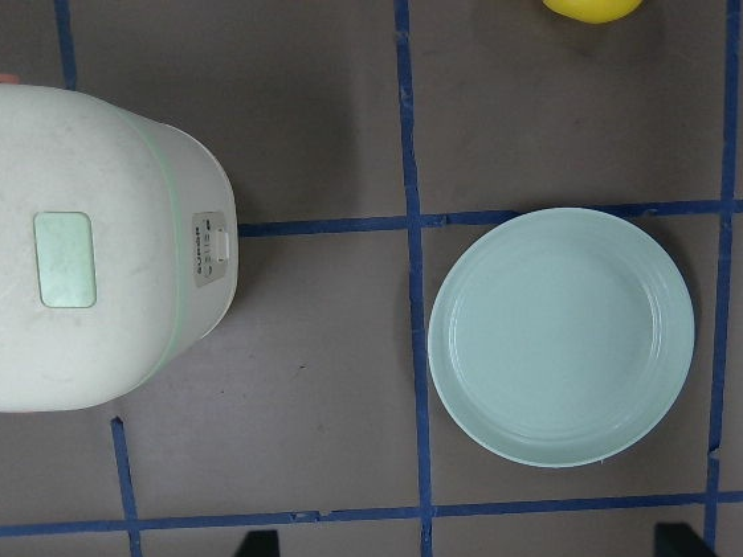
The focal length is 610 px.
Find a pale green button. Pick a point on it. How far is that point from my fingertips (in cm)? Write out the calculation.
Where the fingertips would meet: at (464, 543), depth: about 16.0 cm
Pale green button: at (62, 232), depth: about 28.5 cm
Forward = object depth - fingertip depth = 28.5 - 16.0 = 12.5 cm
Right of the fingertips: about -17.9 cm
Down from the fingertips: about -9.8 cm
Total distance = sqrt(forward^2 + right^2 + down^2) = sqrt(12.5^2 + (-17.9)^2 + (-9.8)^2) = 23.9 cm
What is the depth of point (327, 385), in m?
0.495
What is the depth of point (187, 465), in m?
0.508
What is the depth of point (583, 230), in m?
0.460
